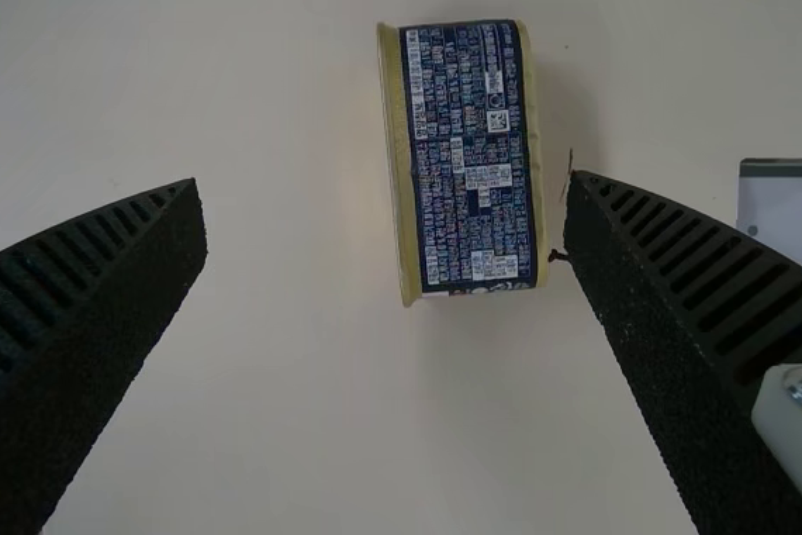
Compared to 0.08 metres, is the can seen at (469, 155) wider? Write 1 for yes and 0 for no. 0
